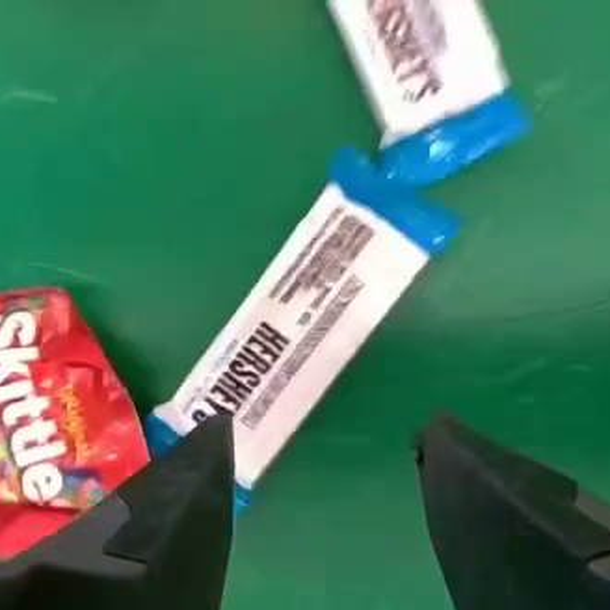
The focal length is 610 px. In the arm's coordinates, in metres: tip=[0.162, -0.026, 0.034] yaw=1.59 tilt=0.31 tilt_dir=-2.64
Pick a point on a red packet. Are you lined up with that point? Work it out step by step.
Red packet: at (8, 419)
Where the gripper would land: (342, 395)
Gap right in the picture ≈ -0.080 m
Gap up in the picture ≈ -0.006 m
Picture right, in the arm's axes = (cos(yaw), sin(yaw)) = (cos(1.59), sin(1.59)) = (-0.019, 1.000)
Picture up, in the arm's axes = (-sin(yaw), cos(yaw)) = (-1.000, -0.019)
Move = gap right × picture right + gap up × picture up = -0.080 × (-0.019, 1.000) + (-0.006) × (-1.000, -0.019) = (0.008, -0.080) m
Goal = tip + move = (0.162, -0.026) + (0.008, -0.080) = (0.170, -0.106) m
Distance to move = √(0.008² + (-0.080)²) = 0.080 m
Lined up (within 0.02 m)? 0.080 ≥ 0.02, so no
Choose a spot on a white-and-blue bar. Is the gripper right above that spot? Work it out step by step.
White-and-blue bar: at (304, 307)
Where the gripper would land: (342, 395)
Gap right in the picture ≈ -0.009 m
Gap up in the picture ≈ 0.021 m
Picture right, in the arm's axes = (cos(yaw), sin(yaw)) = (cos(1.59), sin(1.59)) = (-0.019, 1.000)
Picture up, in the arm's axes = (-sin(yaw), cos(yaw)) = (-1.000, -0.019)
Move = gap right × picture right + gap up × picture up = -0.009 × (-0.019, 1.000) + 0.021 × (-1.000, -0.019) = (-0.021, -0.009) m
Goal = tip + move = (0.162, -0.026) + (-0.021, -0.009) = (0.141, -0.035) m
Distance to move = √((-0.021)² + (-0.009)²) = 0.023 m
Lined up (within 0.02 m)? 0.023 ≥ 0.02, so no
